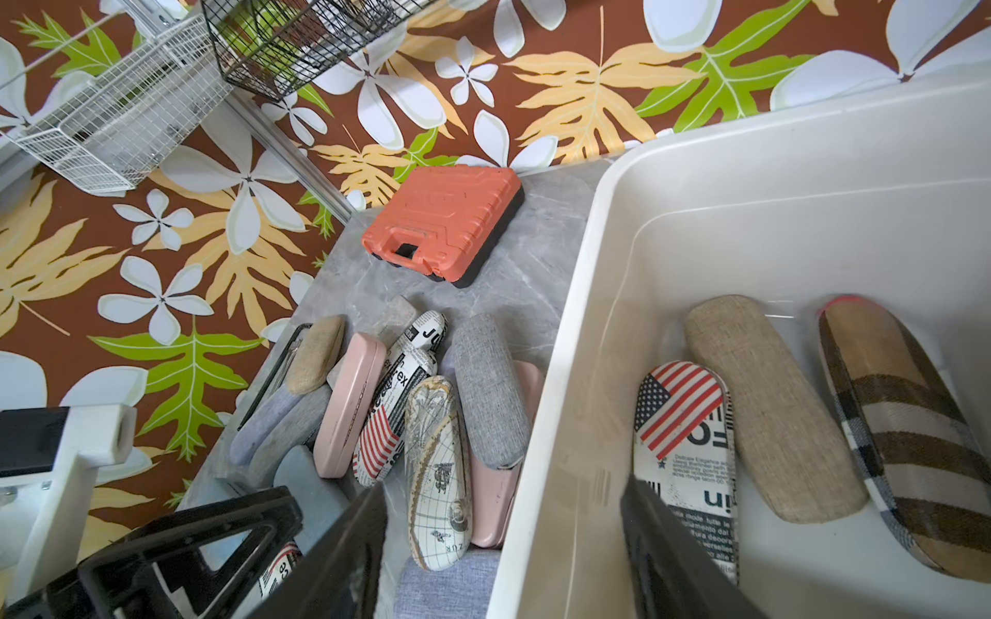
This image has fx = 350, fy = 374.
Prompt: Is the plaid case at pixel <900, 439> to the gripper's left or to its right?
Response: right

Prompt: Quick sanity check: is the flag case at pixel <687, 444> closer than 100 millimeters to the end effector tips? (Y/N)
Response: N

Prompt: whats the distance gripper tips -> the tan woven case at pixel <766, 408>
(Unit: mm)
Response: 244

Prompt: Measured only along the gripper's pointing direction, how far away from the fingertips is the plaid case at pixel <900, 439>? (Unit: mm)
Response: 82

